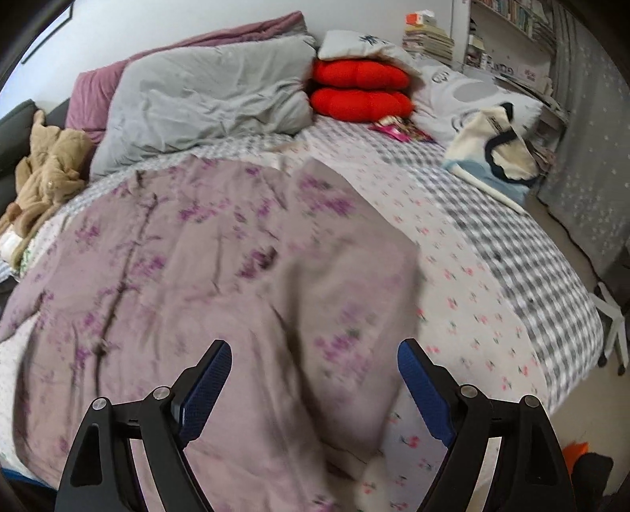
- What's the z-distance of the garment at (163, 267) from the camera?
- 31.2 centimetres
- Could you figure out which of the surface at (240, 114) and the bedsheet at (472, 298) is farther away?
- the surface at (240, 114)
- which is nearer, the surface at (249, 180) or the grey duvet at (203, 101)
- the surface at (249, 180)
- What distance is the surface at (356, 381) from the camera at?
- 17.6 centimetres
